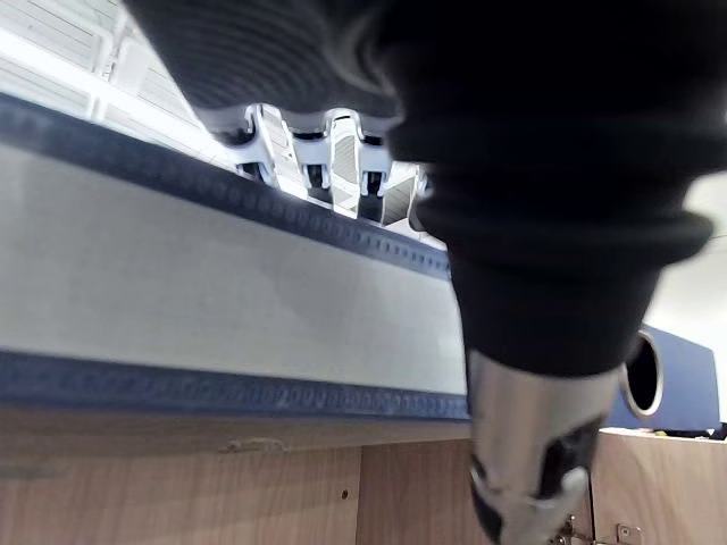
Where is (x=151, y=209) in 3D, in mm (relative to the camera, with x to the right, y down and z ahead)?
(-38, -12, 59)

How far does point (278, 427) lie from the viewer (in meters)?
0.075

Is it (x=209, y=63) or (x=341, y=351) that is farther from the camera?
(x=341, y=351)

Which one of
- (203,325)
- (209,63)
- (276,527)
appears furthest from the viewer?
(276,527)

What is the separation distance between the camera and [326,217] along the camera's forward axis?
0.250ft

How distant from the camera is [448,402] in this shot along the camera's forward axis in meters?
0.088

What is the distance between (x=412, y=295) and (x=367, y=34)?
59mm

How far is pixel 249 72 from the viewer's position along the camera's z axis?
0.161 feet

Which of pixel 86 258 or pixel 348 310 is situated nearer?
pixel 86 258

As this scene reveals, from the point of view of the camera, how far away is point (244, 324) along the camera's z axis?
0.071m

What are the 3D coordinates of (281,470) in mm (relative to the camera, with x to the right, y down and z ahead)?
(-87, 180, 327)

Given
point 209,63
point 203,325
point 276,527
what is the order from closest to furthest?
point 209,63 → point 203,325 → point 276,527

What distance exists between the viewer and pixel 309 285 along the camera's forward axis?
0.077 meters

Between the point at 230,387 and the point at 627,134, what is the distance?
0.216ft

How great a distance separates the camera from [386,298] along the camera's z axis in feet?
0.269

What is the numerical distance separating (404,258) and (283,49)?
5.4cm

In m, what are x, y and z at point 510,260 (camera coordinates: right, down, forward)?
(0.018, -0.003, 0.045)

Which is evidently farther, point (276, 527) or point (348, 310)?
point (276, 527)

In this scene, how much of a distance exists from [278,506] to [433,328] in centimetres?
32.0

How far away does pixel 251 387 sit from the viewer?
63mm

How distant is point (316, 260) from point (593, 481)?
0.226 metres

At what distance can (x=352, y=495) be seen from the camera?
14.52 inches

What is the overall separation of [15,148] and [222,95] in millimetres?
30
